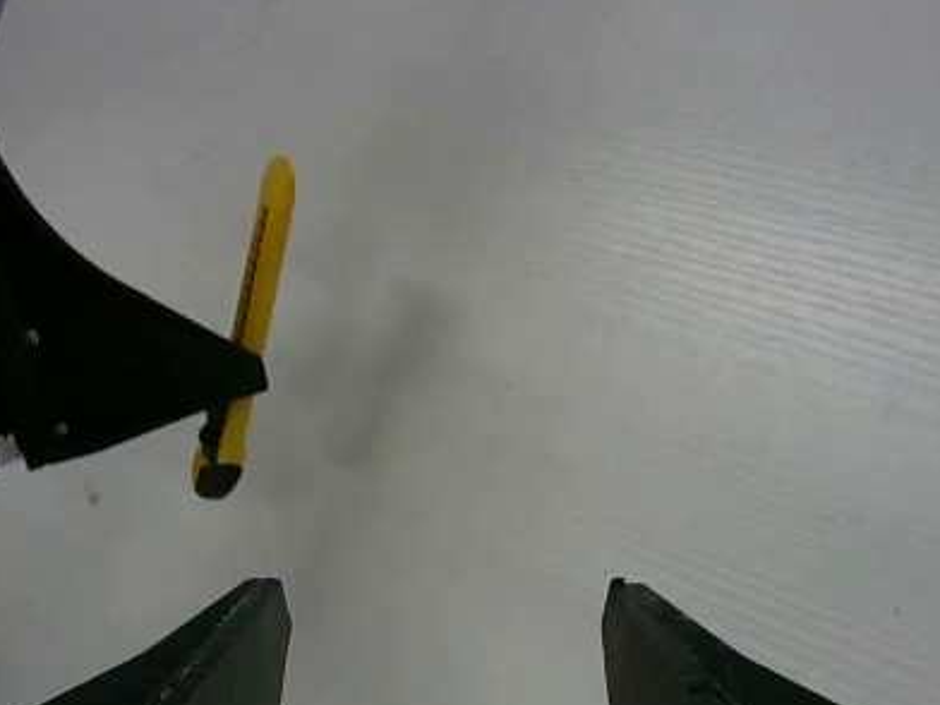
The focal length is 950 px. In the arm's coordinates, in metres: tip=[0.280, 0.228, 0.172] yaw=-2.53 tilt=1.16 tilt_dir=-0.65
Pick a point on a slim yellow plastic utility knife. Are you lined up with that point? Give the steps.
Slim yellow plastic utility knife: pixel (221, 442)
Going straight down, the gripper lands at: (768, 633)
Error right in the image ~ -0.169 m
Error up in the image ~ 0.069 m
Image right, in the arm's axes = (cos(yaw), sin(yaw)) = (cos(-2.53), sin(-2.53)) = (-0.819, -0.574)
Image up, in the arm's axes = (-sin(yaw), cos(yaw)) = (0.574, -0.819)
Move = error right * image right + error up * image up = -0.169 * (-0.819, -0.574) + 0.069 * (0.574, -0.819) = (0.178, 0.040) m
Target = tip + move = (0.280, 0.228) + (0.178, 0.040) = (0.458, 0.268) m
Distance to move = sqrt(0.178**2 + 0.040**2) = 0.182 m
Lined up (within 0.02 m)? 0.182 >= 0.02, so no
